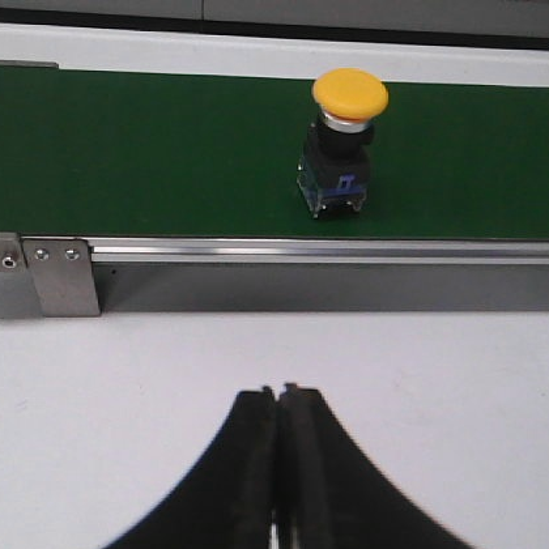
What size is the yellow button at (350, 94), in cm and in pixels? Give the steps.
Physical size ≈ 3.8 cm
Opposite edges: (313, 94), (387, 94)
Size in the image = 387 - 313 = 74 px
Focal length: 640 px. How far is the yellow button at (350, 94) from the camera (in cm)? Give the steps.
Depth = focal length × physical size / size in the image = 640 × 3.8 / 74 = 32.9 cm
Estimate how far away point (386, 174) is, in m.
0.40
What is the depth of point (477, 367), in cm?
39.7
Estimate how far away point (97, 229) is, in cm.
34.6
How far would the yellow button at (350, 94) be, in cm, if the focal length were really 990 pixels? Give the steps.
Depth = focal length × physical size / size in the image = 990 × 3.8 / 74 = 50.8 cm
